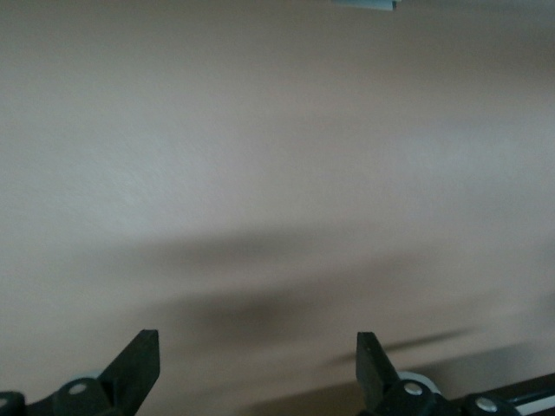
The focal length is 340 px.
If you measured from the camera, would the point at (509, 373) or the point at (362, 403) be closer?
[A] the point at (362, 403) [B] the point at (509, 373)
A
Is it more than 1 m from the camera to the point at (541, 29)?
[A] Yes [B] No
B
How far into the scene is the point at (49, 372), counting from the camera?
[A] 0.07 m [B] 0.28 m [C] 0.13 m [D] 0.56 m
B
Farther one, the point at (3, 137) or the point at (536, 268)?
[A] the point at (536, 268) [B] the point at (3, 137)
A
